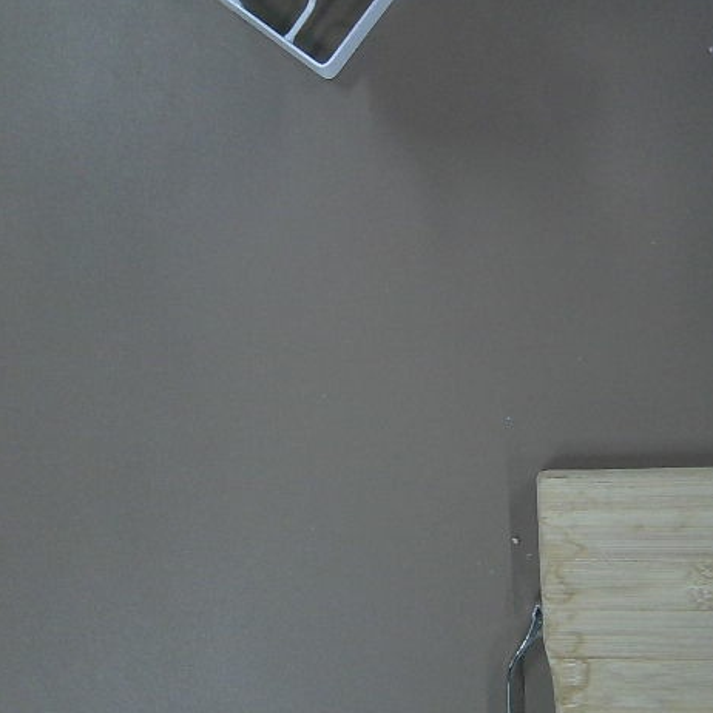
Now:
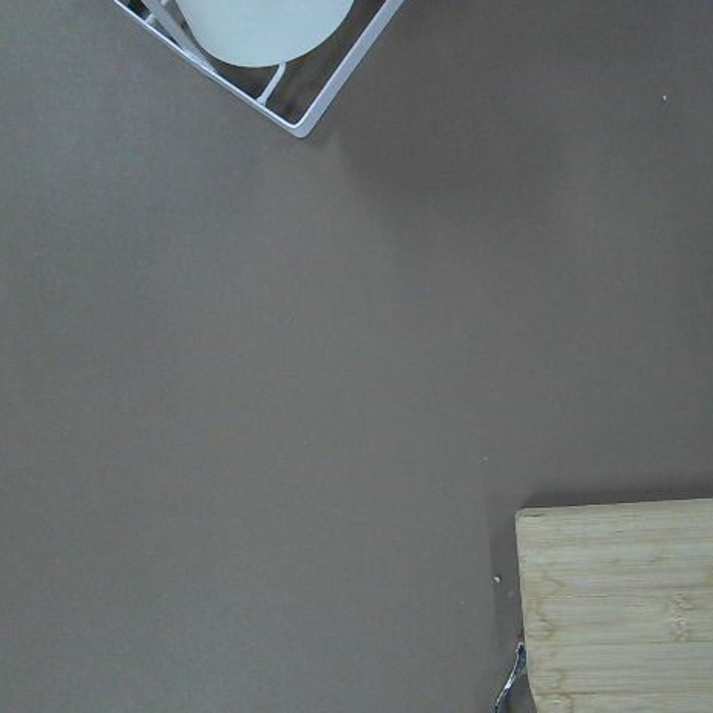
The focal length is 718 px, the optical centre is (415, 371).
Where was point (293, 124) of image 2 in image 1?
[321, 64]
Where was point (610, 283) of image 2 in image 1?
[644, 242]
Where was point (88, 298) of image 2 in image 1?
[103, 239]
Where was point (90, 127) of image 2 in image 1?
[109, 60]
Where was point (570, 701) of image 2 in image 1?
[586, 665]
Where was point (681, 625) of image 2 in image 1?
[703, 593]
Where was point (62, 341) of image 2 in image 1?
[75, 283]
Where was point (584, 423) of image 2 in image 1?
[610, 386]
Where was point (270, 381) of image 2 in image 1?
[289, 332]
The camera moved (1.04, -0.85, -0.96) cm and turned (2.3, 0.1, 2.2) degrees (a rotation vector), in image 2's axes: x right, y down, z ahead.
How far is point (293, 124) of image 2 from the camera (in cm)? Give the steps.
In image 1: (321, 64)
Lens distortion: small
Without the rotation = (321, 64) rotated by (-2.3, -0.1, -2.2) degrees = (310, 101)
Disparity in y = 101 - 124 = -23 px
Pixels from centre = 101 - 371 = -270 px
Depth = (focal length · move down - pixels from centre · move ahead) / disparity = (718 · (-0.85) - (-270) · (-0.96)) / (-23) = (-610.3 - 259.2) / (-23) = -869.5 / (-23) = 37.8 cm
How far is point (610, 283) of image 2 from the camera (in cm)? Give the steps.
In image 1: (644, 242)
Lens distortion: small
Without the rotation = (644, 242) rotated by (-2.3, -0.1, -2.2) degrees = (637, 263)
Disparity in x = 637 - 610 = 27 px
Pixels from centre = 637 - 415 = 222 px
Depth = (focal length · move right - pixels from centre · move ahead) / disparity = (718 · 1.04 - 222 · (-0.96)) / 27 = (746.72 - (-213.12)) / 27 = 959.84 / 27 = 35.5 cm
